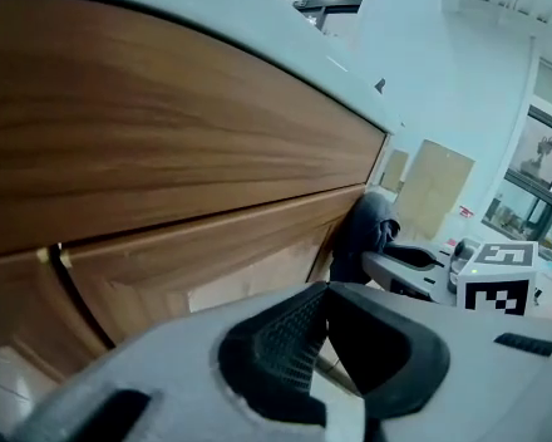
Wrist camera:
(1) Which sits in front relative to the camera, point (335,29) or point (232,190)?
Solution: point (232,190)
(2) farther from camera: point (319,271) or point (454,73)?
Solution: point (454,73)
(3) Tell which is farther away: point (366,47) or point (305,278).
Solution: point (366,47)
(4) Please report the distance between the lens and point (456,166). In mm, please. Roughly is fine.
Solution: 1365 mm
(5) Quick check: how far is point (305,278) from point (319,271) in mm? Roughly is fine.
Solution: 31 mm
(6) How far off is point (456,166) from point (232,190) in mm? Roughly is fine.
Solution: 2340 mm
